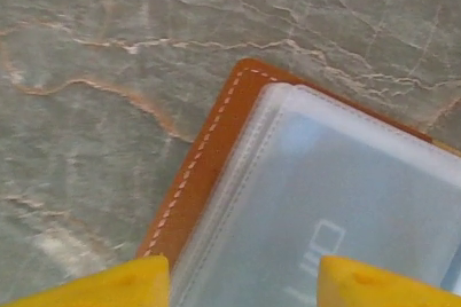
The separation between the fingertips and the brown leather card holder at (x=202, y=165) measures 1.7 inches.
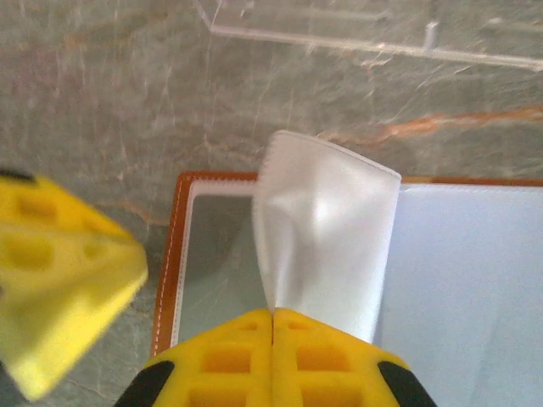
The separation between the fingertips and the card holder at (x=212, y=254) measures 2.1 inches.
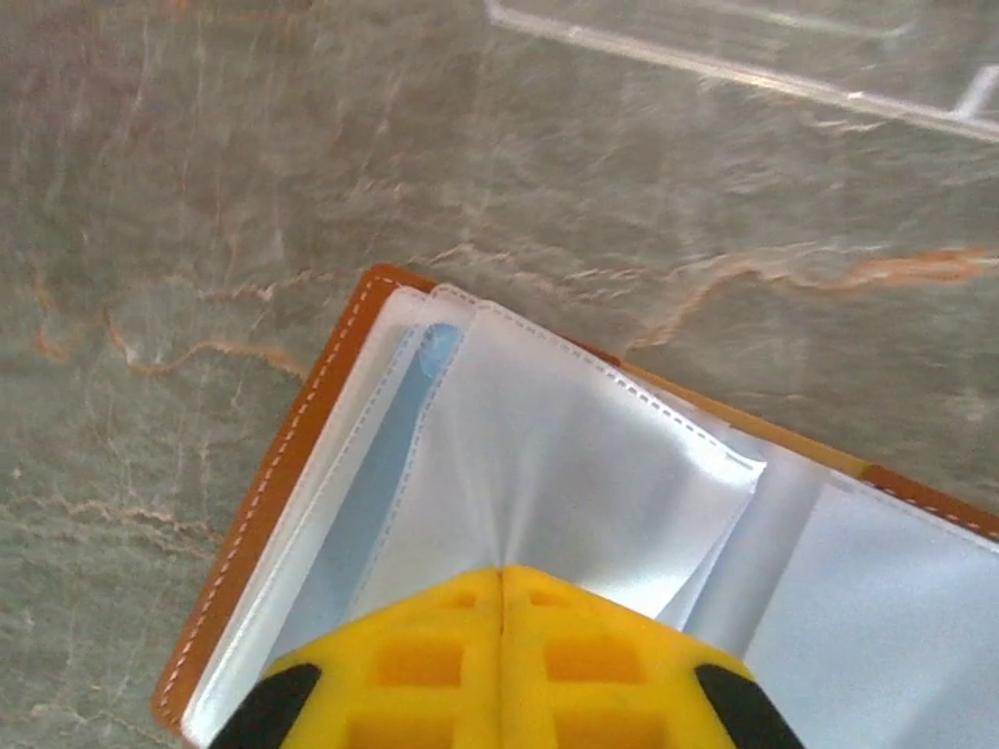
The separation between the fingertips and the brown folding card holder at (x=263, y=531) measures 2.4 inches.
